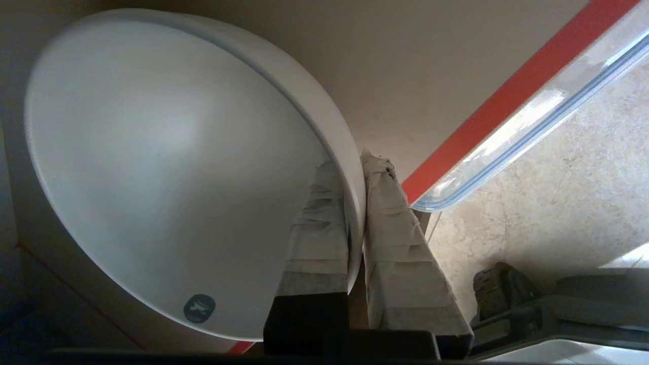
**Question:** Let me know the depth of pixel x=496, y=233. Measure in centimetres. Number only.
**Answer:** 63.6

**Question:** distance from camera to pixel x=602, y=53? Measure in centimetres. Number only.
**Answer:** 24.1

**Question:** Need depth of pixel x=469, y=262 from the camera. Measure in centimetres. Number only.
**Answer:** 68.7

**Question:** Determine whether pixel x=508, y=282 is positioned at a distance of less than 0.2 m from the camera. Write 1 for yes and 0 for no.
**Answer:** 0

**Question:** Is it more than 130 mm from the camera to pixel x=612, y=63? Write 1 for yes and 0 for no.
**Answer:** 1

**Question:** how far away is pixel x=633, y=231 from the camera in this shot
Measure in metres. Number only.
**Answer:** 0.537

